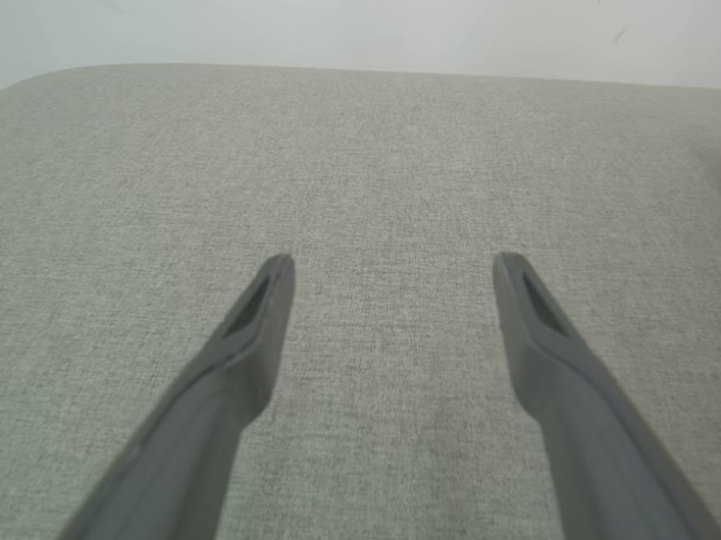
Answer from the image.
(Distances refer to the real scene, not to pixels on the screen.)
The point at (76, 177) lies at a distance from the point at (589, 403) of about 29.6 cm.
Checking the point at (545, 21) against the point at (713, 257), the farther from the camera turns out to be the point at (545, 21).
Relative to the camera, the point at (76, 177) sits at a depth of 28.3 cm.
